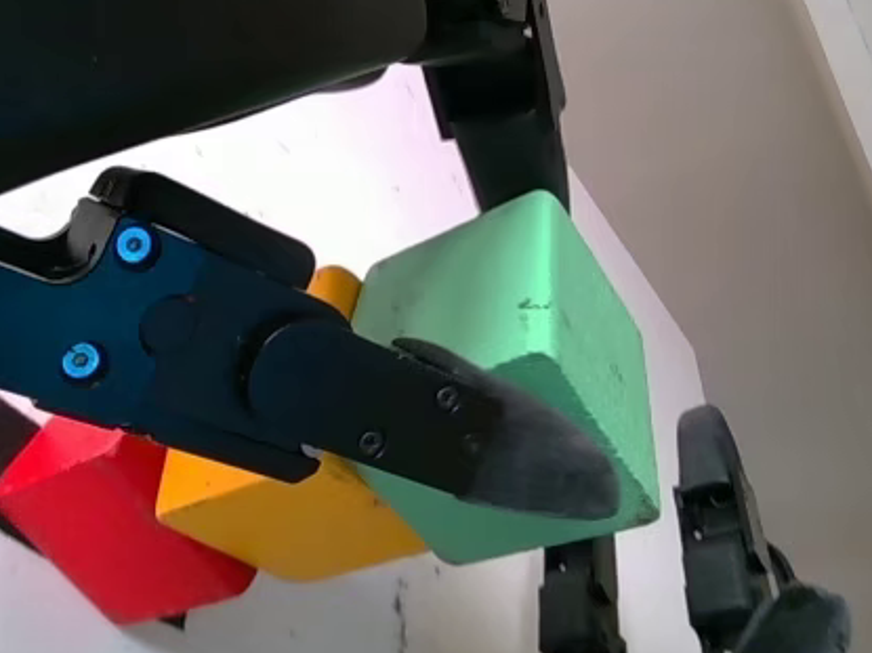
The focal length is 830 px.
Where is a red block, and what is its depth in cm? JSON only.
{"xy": [78, 490], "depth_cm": 17.3}
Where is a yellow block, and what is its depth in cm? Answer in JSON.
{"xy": [322, 528], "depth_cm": 16.6}
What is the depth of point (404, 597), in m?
0.312
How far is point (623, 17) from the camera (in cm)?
55.1
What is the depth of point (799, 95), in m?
0.584
